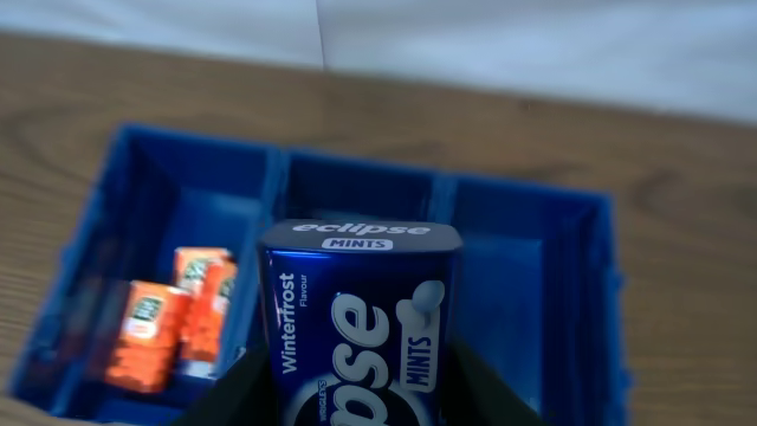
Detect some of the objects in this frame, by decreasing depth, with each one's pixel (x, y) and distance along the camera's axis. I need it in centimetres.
- blue plastic bin: [538, 297], 28.5 cm
- orange tic tac box: [192, 264], 26.4 cm
- orange tic tac box: [212, 305], 24.3 cm
- orange tic tac box: [143, 355], 23.5 cm

